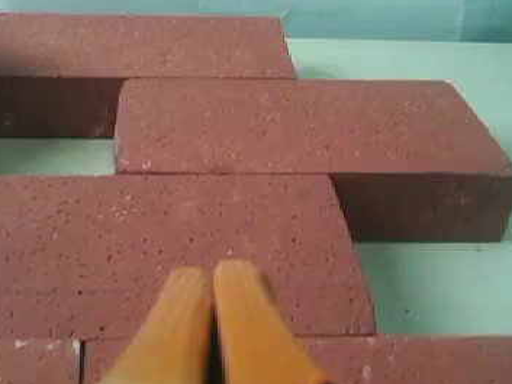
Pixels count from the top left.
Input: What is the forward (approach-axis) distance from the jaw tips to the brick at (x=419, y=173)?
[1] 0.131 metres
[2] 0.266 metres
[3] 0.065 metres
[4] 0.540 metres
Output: 2
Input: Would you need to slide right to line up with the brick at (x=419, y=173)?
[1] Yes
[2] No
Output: 1
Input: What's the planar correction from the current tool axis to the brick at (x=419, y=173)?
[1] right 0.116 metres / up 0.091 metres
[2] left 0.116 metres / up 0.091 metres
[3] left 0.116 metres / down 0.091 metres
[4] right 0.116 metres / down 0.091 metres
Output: 4
